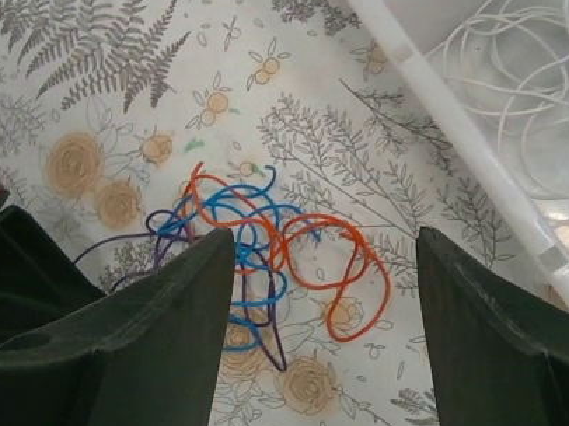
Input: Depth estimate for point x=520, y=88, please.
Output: 9 in
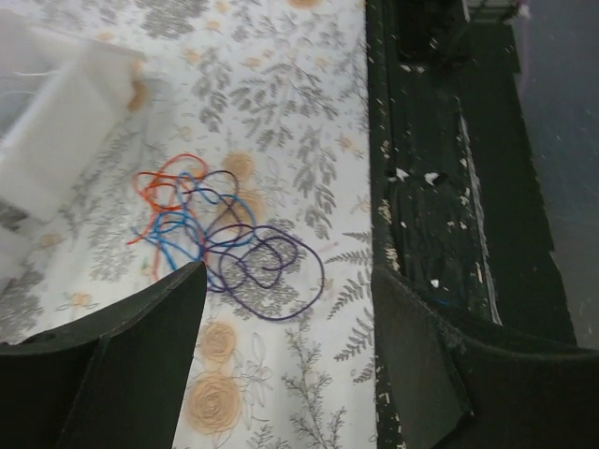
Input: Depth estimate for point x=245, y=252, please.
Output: 12 in
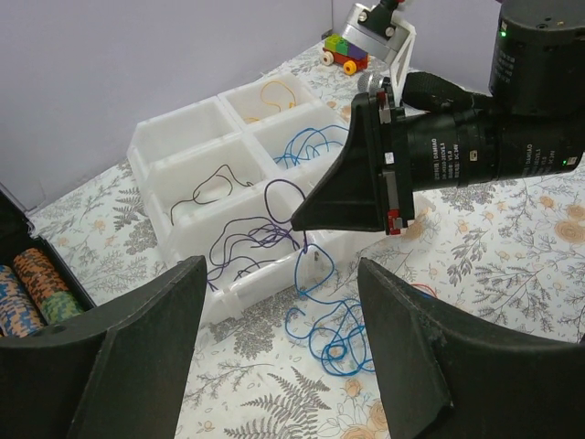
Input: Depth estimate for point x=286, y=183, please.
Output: 19 in
